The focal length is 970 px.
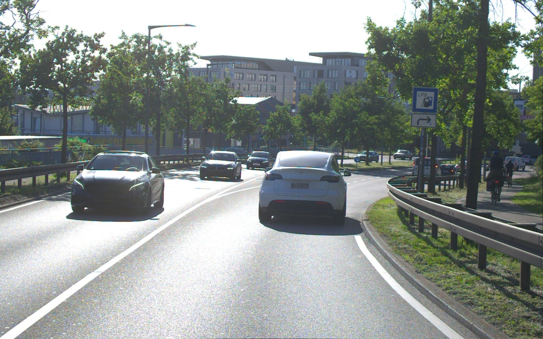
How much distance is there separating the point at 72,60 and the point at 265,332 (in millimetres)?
32828

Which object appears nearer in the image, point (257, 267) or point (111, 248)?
point (257, 267)

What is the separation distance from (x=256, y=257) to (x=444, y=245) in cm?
327

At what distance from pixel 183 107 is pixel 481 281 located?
53.5 m

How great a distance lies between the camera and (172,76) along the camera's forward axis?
2466 inches

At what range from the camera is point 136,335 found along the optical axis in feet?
26.6

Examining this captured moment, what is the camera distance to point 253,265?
13338 mm

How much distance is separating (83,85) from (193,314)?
3013 cm

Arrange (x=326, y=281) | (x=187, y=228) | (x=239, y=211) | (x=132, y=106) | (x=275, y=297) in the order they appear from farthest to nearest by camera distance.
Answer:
(x=132, y=106), (x=239, y=211), (x=187, y=228), (x=326, y=281), (x=275, y=297)

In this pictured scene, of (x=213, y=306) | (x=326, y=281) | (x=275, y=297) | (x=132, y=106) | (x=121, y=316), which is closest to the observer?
(x=121, y=316)

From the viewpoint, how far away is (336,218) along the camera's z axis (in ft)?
67.3

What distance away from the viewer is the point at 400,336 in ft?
27.4

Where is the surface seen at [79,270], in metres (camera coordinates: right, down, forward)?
(-2.43, 1.33, 12.41)

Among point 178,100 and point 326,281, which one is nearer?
point 326,281

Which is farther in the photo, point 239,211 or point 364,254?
point 239,211

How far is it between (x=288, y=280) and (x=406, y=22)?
16.1 m

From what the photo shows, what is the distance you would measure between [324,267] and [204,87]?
53.8m

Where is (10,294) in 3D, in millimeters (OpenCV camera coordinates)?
(-2739, 1348, 10230)

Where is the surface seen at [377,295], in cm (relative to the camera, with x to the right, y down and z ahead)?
(120, 144, 1081)

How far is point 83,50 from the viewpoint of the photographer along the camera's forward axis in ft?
127

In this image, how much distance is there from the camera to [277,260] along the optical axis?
547 inches

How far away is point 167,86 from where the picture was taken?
205 feet

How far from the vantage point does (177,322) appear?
28.9 feet
